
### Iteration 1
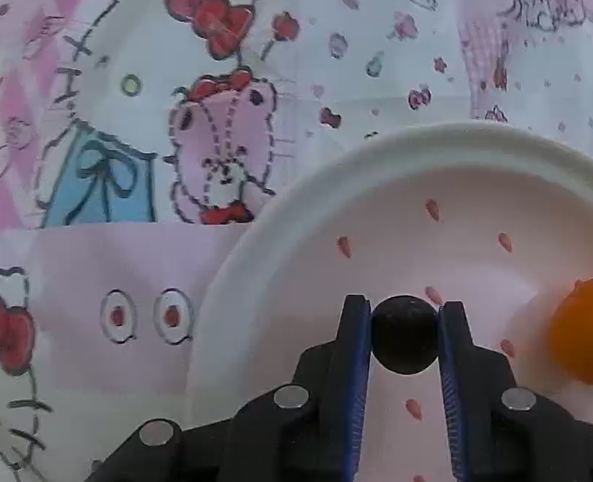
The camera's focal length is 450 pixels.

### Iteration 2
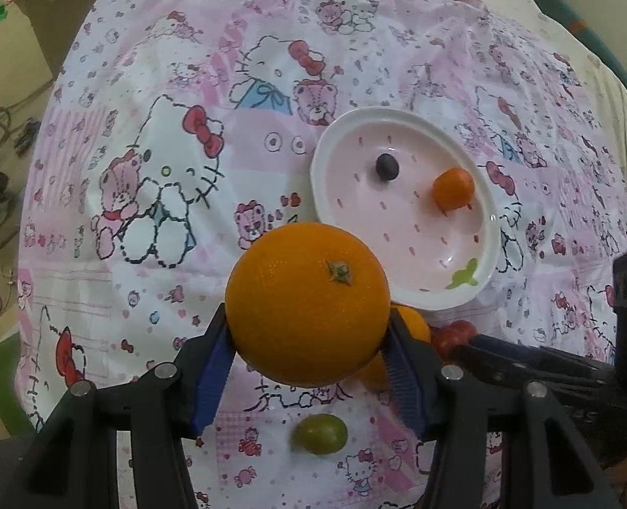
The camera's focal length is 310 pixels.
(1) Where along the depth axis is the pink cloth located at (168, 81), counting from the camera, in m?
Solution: Around 0.209 meters.
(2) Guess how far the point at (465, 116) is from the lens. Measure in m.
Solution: It's about 0.330 meters away.
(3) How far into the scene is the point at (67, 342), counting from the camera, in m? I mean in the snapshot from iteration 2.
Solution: It's 0.158 meters away.
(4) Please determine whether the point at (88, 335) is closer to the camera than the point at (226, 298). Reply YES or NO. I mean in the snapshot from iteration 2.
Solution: NO.
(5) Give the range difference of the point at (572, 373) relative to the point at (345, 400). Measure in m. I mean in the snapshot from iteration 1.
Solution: 0.054 meters behind.
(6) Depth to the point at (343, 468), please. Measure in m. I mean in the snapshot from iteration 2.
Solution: 0.178 meters.
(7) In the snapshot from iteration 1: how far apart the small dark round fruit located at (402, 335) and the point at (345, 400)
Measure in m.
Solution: I'd say 0.039 meters.
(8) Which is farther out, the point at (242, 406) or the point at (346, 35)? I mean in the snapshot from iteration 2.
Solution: The point at (346, 35) is the more distant one.
